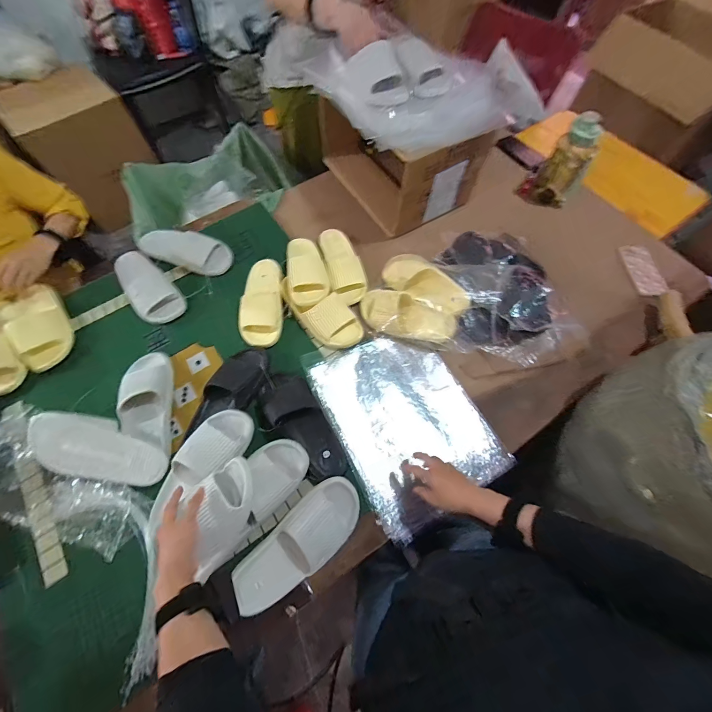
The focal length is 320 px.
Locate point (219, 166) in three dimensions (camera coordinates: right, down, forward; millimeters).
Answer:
(-461, -641, 1068)

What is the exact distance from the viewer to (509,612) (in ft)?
1.02

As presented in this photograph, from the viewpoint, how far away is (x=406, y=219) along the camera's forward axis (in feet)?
2.72

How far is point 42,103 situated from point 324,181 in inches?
50.97

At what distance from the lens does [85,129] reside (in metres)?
1.40

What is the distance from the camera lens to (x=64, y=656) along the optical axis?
521 mm

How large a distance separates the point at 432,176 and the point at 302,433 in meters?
0.66

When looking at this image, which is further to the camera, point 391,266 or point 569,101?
point 569,101

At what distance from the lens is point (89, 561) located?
0.57 metres

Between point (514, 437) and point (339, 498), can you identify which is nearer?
point (339, 498)

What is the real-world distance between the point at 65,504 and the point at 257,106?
2.06 meters

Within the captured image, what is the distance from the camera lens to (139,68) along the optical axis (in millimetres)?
1513

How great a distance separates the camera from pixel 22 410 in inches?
26.19

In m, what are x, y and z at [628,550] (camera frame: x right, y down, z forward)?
(0.307, 0.219, 0.356)

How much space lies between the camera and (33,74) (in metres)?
1.27

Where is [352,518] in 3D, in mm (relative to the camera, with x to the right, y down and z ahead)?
(-6, 307, 594)

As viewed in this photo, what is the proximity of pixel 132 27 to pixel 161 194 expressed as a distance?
3.529 feet

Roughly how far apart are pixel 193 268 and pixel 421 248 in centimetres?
67.1

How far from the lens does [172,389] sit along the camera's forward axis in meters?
0.70

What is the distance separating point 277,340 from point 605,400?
679mm

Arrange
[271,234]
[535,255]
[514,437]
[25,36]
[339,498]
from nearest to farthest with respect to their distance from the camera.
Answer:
[339,498] < [514,437] < [271,234] < [535,255] < [25,36]

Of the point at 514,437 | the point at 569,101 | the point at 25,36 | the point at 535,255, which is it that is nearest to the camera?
the point at 514,437

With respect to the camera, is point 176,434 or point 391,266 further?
point 391,266
